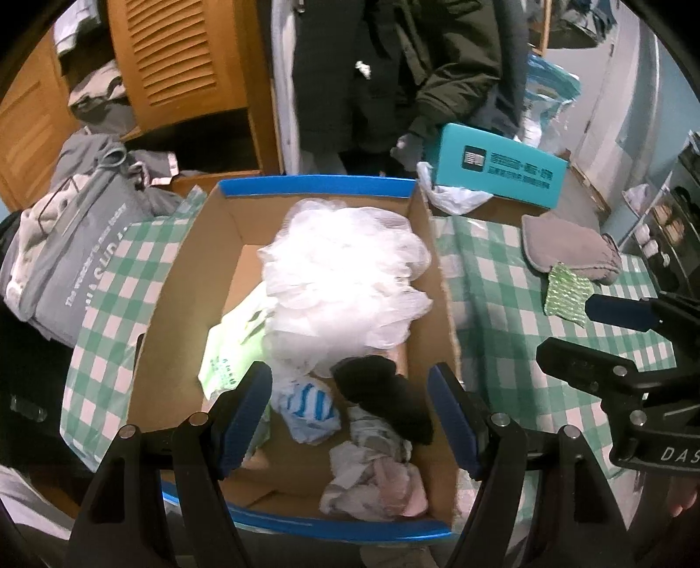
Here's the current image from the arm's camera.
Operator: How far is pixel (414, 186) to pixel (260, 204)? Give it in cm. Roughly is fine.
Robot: Around 17 cm.
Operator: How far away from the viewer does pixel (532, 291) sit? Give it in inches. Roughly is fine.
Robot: I'd estimate 12 in.
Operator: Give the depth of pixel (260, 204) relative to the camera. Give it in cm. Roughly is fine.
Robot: Approximately 29 cm.
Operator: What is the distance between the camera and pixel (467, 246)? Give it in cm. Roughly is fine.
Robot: 33 cm.
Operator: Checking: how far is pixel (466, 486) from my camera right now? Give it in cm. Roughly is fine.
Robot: 19 cm from the camera.
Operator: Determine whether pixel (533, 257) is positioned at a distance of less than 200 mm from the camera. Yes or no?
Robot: No.
